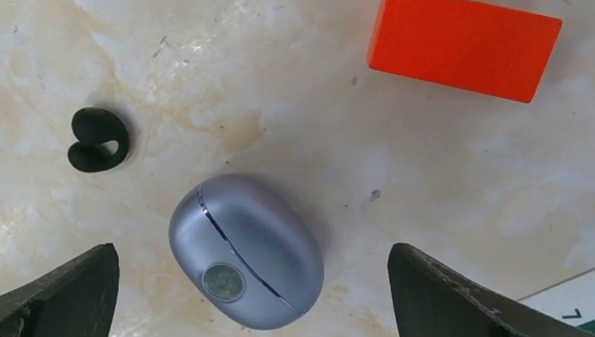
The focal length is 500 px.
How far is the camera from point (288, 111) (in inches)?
7.27

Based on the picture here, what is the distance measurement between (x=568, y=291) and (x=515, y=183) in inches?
1.99

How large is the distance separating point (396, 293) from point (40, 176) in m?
0.154

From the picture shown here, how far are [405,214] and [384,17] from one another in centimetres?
7.8

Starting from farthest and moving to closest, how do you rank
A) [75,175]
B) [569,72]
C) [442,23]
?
[75,175] → [569,72] → [442,23]

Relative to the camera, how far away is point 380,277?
7.97 inches

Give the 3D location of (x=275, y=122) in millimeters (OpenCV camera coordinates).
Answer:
(-8, -17, 187)

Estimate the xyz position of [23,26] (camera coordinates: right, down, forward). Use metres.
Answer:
(-0.105, -0.054, 0.183)

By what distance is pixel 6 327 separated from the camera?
0.263ft

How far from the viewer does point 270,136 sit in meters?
0.188

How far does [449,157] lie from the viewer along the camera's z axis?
7.27 inches

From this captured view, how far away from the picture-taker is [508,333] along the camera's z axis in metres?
0.083

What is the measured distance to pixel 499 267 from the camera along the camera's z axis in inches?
7.73

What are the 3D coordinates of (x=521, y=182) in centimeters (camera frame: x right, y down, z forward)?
(8.2, 0.5, 18.5)

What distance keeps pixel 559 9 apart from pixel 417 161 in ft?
0.219

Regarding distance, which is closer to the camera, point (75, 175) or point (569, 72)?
point (569, 72)

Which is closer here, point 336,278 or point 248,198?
point 248,198

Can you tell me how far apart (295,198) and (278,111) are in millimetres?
35

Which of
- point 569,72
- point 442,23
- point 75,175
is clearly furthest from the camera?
point 75,175

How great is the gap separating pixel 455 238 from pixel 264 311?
0.079 meters

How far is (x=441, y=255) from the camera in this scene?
0.197m

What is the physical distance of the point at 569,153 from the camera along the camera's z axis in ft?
0.593
